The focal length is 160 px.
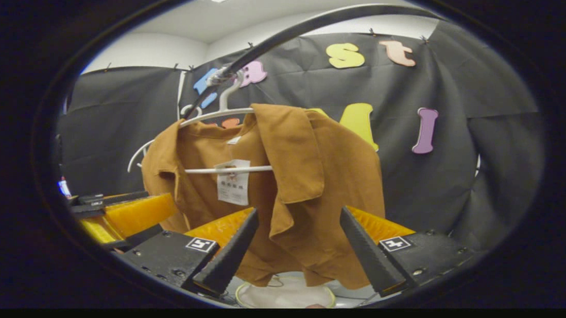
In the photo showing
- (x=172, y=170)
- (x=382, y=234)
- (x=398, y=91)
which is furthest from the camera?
(x=398, y=91)

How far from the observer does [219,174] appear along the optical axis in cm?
19.5

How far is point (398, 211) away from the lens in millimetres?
634

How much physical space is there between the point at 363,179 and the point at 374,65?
2.296 feet

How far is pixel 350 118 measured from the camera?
615 mm

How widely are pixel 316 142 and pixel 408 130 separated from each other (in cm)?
64.6

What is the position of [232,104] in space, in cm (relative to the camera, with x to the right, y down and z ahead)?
(-26.3, -31.1, 71.2)

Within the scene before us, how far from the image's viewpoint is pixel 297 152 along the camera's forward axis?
0.176 m

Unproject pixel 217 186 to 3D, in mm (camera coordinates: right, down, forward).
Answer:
(-93, 42, 201)

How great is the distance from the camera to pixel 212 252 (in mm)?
65

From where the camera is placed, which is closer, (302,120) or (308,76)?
(302,120)

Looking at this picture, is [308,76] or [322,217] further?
[308,76]

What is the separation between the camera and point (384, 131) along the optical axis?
58.0 centimetres

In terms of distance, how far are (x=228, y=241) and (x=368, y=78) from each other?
77.6cm

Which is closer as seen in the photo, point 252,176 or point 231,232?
point 231,232

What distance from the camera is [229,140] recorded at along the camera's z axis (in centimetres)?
20.5

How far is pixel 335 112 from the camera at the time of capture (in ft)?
2.084

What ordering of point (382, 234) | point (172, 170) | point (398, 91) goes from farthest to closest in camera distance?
point (398, 91) > point (172, 170) > point (382, 234)

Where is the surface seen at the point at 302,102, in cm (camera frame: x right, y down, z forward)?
(8.2, -29.7, 67.0)

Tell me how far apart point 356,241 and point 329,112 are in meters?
0.648

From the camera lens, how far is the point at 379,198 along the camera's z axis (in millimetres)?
182

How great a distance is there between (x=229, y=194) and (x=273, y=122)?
0.119 meters

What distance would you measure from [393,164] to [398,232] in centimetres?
67.6
